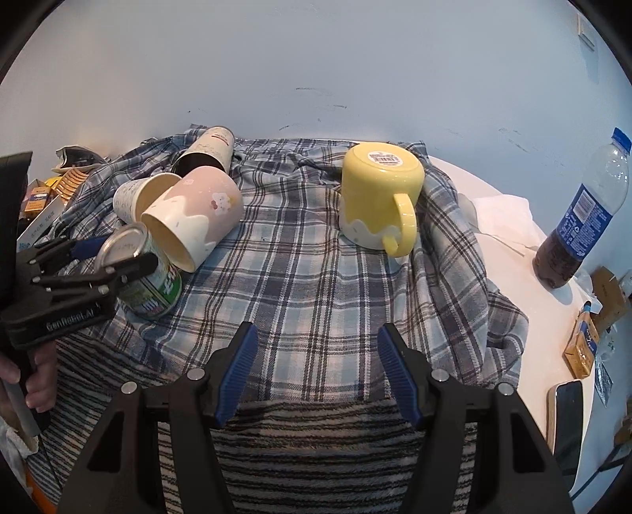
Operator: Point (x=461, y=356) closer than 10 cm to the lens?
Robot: no
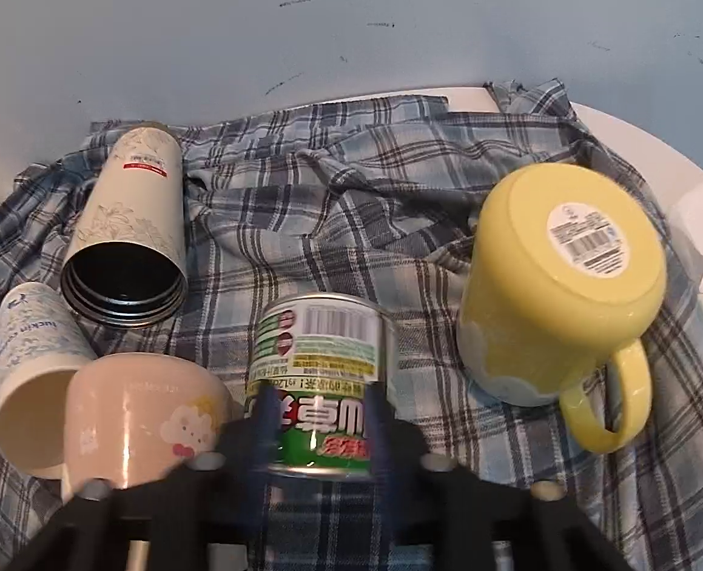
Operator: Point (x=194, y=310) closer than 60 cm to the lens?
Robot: yes
